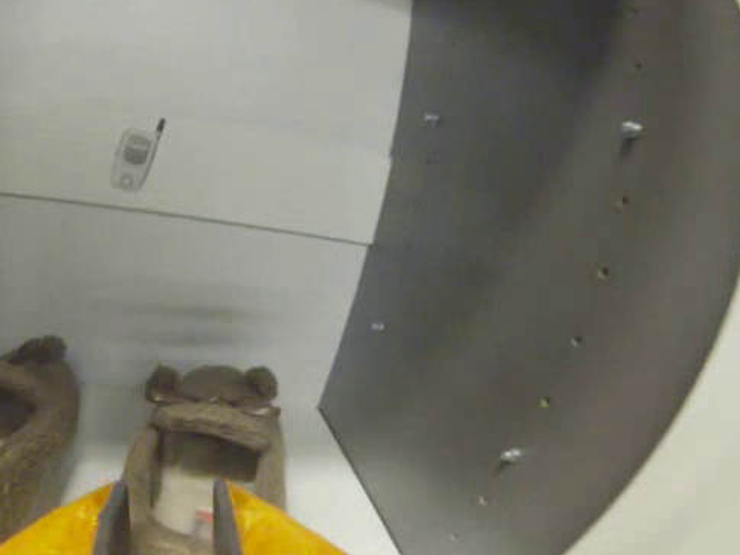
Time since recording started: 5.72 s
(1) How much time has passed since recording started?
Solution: 5.72 s have passed since recording started.
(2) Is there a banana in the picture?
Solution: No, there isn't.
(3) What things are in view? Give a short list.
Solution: fuzzy brown slippers, white panels, grey side panel, metal pegs, phone picture, orange gripper fingers
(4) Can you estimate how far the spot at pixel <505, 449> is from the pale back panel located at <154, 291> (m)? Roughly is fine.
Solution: ~0.24m
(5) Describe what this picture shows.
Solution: A gripper with orange fingers reaches toward a fuzzy brown slipper with round ears, next to another brown slipper in a white and grey shelf unit.
